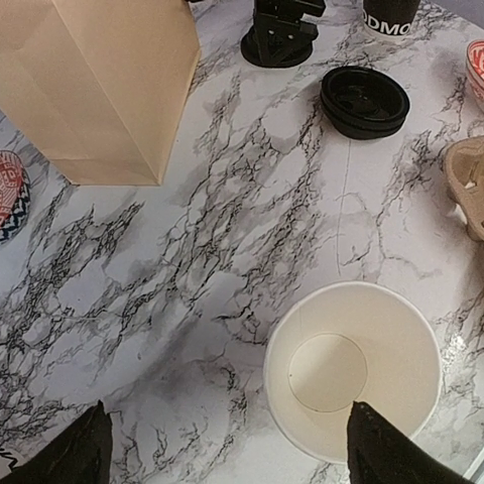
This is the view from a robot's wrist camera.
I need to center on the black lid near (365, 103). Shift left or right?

Right.

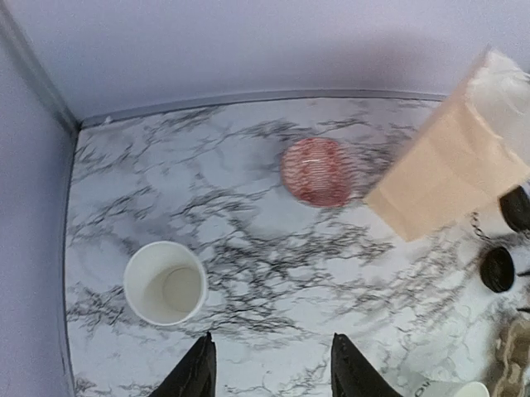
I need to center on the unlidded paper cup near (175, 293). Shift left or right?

Left.

